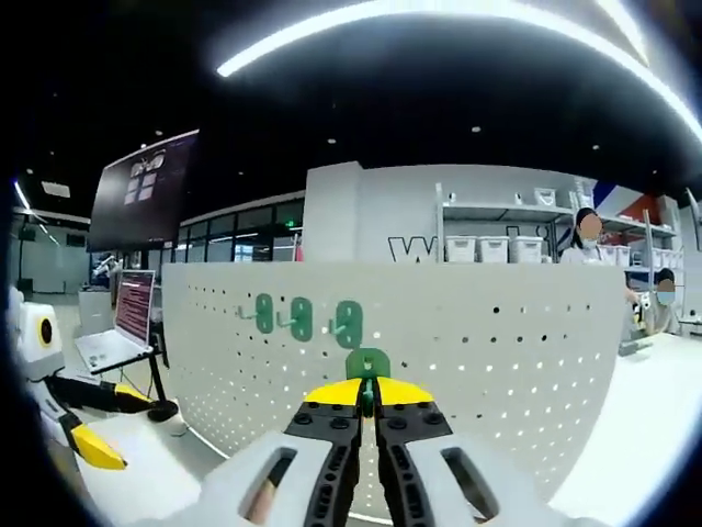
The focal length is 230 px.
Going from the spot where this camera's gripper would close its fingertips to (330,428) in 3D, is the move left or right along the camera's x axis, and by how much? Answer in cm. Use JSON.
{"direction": "left", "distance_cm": 2.2}

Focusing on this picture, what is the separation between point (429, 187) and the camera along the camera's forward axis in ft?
8.670

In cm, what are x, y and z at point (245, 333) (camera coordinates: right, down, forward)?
(-14.4, 7.7, 24.9)

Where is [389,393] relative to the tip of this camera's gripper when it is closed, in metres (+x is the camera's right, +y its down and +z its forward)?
(0.000, -0.001, -0.036)

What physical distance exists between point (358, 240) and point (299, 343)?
8.585 feet

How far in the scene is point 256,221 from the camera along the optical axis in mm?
3770

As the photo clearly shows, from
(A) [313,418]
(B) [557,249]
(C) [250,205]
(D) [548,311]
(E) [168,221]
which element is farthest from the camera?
(C) [250,205]

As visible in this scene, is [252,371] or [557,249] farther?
[557,249]

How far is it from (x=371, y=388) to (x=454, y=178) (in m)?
2.938

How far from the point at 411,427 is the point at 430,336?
0.130m

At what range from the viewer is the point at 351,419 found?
0.221ft

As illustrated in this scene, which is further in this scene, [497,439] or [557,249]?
[557,249]

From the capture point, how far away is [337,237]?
2711 mm

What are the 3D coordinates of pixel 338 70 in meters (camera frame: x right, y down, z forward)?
(-0.221, -1.715, 1.441)

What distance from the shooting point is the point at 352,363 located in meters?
0.124

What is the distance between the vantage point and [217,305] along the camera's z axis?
0.877 ft

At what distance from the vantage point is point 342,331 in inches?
8.26

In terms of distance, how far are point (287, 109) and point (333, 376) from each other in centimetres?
255.8

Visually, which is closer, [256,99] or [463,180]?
[256,99]

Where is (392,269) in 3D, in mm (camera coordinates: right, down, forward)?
(24, -1, 199)

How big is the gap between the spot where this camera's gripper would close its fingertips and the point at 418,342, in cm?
7.1

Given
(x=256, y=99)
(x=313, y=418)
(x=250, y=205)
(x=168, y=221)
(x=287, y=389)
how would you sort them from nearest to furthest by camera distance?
(x=313, y=418)
(x=287, y=389)
(x=168, y=221)
(x=256, y=99)
(x=250, y=205)

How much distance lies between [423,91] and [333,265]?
223.1 centimetres

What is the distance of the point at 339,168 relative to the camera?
9.163 ft

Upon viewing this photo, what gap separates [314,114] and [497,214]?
2189 mm

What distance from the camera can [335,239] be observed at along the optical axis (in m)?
2.716

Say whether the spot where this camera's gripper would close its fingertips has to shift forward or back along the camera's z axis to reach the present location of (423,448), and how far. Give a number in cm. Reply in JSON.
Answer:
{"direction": "back", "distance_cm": 7.7}
